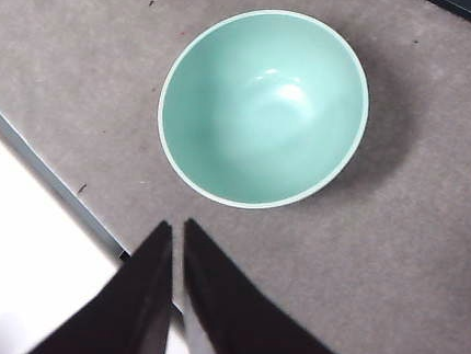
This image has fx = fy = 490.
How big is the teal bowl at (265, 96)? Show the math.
Actual span ≈ 12.2 cm
Opposite edges: (159, 109), (367, 109)
Span in the image = 367 - 159 = 208 px
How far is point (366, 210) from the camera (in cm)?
29.4
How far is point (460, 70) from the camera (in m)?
0.300
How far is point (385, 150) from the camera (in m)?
0.301
